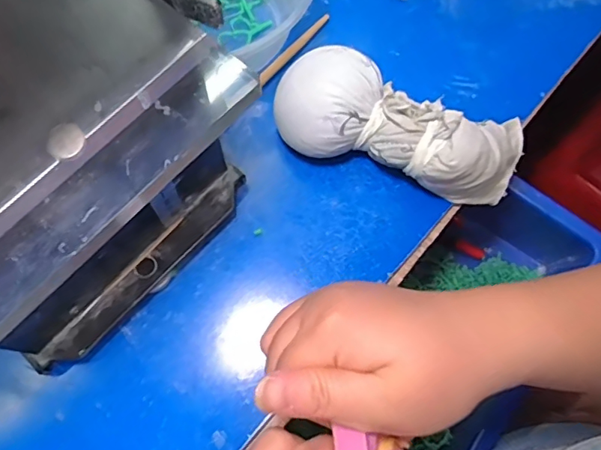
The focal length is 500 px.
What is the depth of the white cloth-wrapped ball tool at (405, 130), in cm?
29.7
